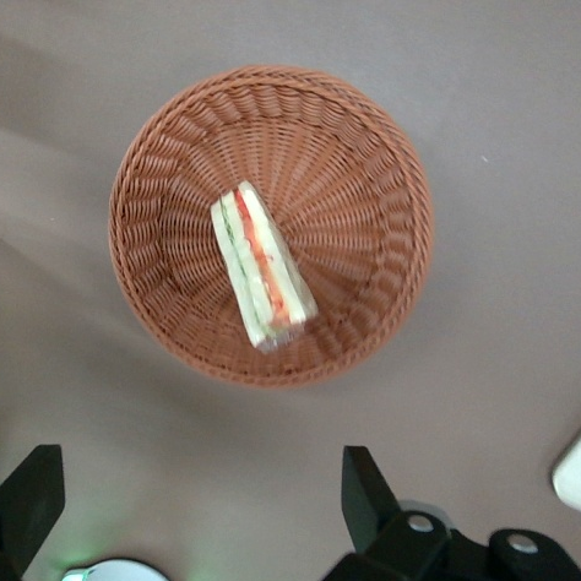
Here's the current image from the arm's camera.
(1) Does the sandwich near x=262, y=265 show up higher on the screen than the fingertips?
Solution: yes
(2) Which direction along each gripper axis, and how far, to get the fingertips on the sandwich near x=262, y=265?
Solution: right by 1.2 in, then up by 1.6 in, then forward by 9.7 in
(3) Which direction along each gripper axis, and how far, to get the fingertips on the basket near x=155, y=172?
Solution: left by 2.7 in, then up by 4.9 in, then forward by 12.2 in
